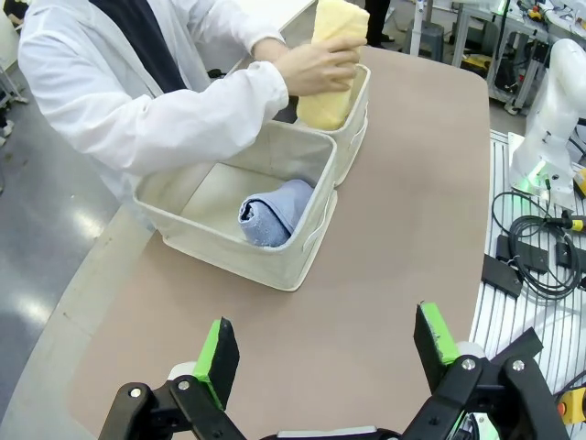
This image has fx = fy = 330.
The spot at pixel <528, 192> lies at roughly 0.743 m from the camera.
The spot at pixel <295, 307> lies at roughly 0.512 m from the camera.
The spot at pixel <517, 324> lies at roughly 0.577 m from the camera.
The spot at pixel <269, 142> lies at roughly 0.570 m from the camera.
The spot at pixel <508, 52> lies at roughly 2.032 m from the camera.
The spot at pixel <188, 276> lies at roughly 0.557 m from the camera.
